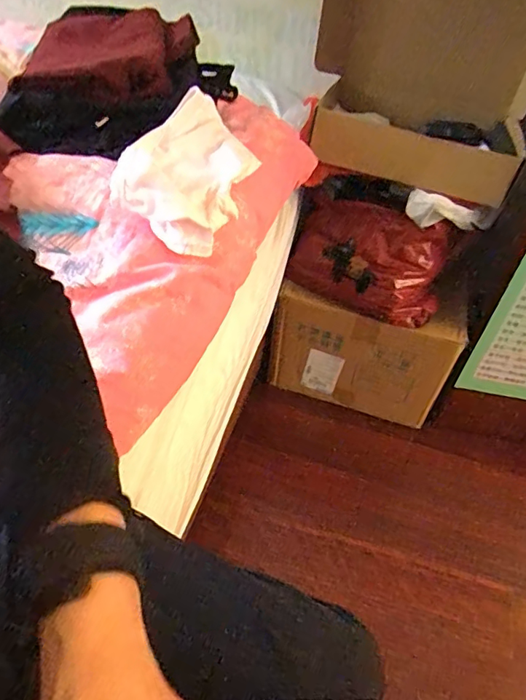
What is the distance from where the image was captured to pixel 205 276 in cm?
58.7

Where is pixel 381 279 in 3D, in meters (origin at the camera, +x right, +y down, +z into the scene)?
(0.216, -0.130, 0.940)

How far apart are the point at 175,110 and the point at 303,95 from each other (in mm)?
525

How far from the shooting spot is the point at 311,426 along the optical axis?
3.777ft

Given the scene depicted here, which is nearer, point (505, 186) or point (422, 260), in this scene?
point (505, 186)

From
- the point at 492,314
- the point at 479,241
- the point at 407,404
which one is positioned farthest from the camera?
the point at 407,404

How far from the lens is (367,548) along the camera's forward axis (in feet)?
3.284

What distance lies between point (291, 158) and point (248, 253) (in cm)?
20.3

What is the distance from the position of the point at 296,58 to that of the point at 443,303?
563 mm

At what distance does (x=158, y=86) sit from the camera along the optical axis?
2.134ft

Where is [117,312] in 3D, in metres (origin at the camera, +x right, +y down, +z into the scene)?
(-0.150, -0.039, 0.531)

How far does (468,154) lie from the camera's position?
78.0 centimetres

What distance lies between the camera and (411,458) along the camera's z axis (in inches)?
44.19

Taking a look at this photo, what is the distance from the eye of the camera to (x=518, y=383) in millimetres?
1044

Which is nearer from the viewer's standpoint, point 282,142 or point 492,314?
point 282,142

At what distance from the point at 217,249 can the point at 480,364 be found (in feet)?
2.196

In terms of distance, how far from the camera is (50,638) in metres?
0.224

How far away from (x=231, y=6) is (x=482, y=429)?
1026 mm

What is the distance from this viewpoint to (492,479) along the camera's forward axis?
1.086 metres

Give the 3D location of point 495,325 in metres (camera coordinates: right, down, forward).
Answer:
(0.434, -0.046, 0.962)

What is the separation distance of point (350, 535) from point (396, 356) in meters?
0.367

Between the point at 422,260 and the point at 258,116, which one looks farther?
the point at 422,260

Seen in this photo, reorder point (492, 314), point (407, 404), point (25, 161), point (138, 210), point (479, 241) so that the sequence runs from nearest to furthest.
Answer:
point (138, 210)
point (25, 161)
point (479, 241)
point (492, 314)
point (407, 404)
